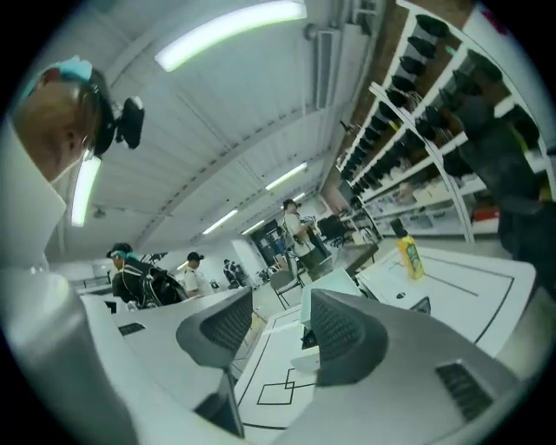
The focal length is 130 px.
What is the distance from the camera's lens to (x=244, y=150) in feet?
6.736

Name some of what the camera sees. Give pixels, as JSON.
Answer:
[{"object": "bottle", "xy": [408, 252]}]

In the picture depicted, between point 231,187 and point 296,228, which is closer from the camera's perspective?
point 296,228

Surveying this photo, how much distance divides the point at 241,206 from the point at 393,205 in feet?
13.605

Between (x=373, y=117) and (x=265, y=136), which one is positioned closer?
(x=373, y=117)

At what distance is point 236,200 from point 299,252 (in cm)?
295.5

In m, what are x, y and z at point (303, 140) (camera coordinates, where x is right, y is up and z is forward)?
(0.578, 2.124, 2.953)

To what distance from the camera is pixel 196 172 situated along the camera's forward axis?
6.794 ft

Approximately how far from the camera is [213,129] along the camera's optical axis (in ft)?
4.950

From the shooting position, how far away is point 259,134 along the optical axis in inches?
79.76

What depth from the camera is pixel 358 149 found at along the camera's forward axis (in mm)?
1871

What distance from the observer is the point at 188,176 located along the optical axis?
2026mm

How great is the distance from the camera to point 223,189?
3073 millimetres

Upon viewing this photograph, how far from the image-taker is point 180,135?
129.0 cm

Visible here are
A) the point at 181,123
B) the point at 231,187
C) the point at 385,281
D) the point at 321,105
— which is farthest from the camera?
the point at 231,187

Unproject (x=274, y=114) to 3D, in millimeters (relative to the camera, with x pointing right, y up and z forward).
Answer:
(-112, 1866, 1834)

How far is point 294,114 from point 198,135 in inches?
65.27

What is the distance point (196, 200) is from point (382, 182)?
387.0 cm
